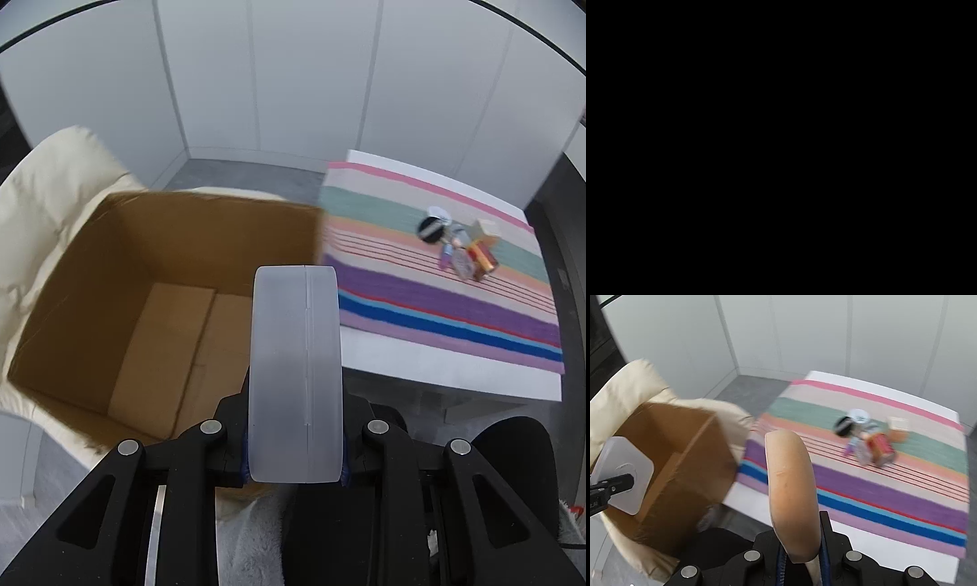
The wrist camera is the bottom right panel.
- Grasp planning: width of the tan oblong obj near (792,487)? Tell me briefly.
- Approximately 1.8 centimeters.
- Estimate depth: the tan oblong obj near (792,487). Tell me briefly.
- It's about 7.3 centimeters away.
